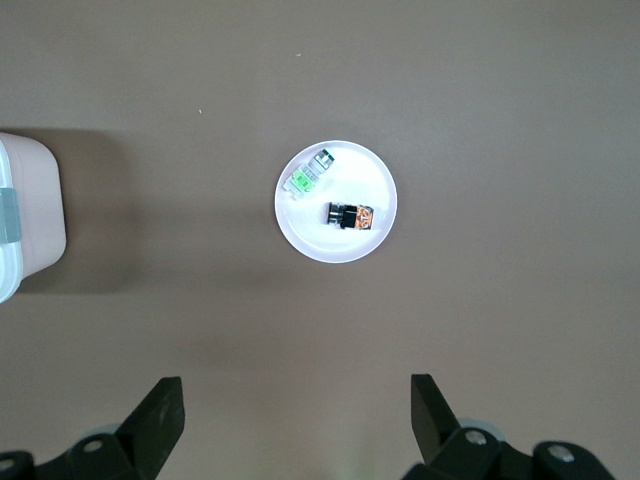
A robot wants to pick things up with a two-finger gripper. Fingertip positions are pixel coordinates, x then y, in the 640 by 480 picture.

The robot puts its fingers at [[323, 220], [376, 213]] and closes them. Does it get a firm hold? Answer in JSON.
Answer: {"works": true}

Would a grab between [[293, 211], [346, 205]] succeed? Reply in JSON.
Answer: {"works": false, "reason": "finger_hits_object"}

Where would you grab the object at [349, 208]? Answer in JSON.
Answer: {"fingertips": [[347, 233], [351, 197]]}

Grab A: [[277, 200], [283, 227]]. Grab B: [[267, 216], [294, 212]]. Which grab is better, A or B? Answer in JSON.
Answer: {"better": "B", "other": "too_narrow"}

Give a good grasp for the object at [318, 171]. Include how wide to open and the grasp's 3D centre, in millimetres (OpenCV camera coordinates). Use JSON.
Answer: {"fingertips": [[271, 186], [324, 184]], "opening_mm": 81, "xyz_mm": [-37, -85, 587]}

